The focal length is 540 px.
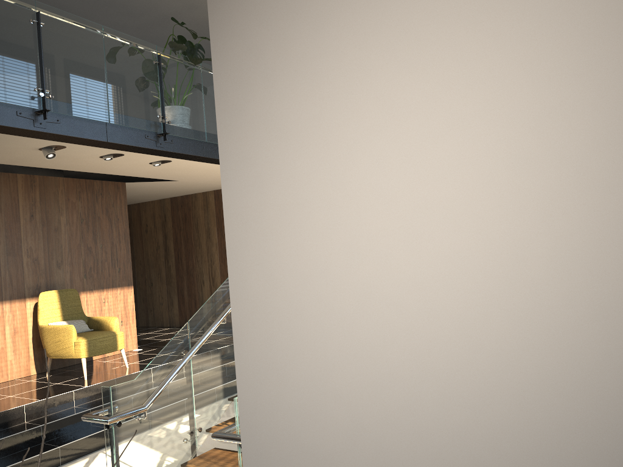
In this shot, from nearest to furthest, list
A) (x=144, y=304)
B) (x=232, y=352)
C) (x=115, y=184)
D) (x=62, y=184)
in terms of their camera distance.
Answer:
(x=232, y=352) < (x=62, y=184) < (x=115, y=184) < (x=144, y=304)

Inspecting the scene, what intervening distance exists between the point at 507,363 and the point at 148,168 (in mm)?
7592

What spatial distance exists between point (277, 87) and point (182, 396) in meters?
3.92

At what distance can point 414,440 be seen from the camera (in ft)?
1.75

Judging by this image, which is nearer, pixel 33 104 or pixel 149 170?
pixel 33 104

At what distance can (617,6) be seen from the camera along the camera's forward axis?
434 millimetres

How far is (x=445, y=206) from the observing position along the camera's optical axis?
1.68 feet

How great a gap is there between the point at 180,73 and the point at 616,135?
268 inches

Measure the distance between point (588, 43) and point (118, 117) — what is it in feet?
19.6

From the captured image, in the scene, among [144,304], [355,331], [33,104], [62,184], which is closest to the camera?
[355,331]

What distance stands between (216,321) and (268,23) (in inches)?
157

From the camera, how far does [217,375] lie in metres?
4.51

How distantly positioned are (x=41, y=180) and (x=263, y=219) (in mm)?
7828

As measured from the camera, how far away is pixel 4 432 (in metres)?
5.26

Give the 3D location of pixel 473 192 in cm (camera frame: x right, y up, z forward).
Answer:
(15, 4, 50)

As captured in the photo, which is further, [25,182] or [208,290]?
[208,290]

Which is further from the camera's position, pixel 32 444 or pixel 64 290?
pixel 64 290

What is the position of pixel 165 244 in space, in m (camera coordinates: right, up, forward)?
(-3.06, -0.07, 11.31)

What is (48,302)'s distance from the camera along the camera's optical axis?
23.4ft

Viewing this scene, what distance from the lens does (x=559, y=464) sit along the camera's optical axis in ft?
1.53

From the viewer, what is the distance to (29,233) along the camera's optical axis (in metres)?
7.28

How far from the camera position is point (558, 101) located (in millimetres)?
458

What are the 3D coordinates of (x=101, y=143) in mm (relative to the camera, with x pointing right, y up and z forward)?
(-2253, 1044, 5800)
